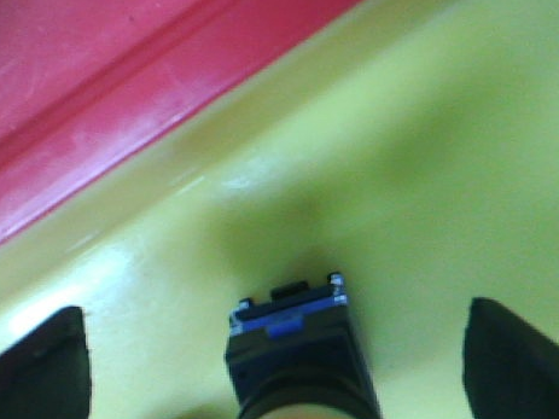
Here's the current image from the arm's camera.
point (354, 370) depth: 0.129 m.
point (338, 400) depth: 0.111 m.
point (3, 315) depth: 0.167 m.
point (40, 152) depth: 0.129 m.
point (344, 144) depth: 0.155 m.
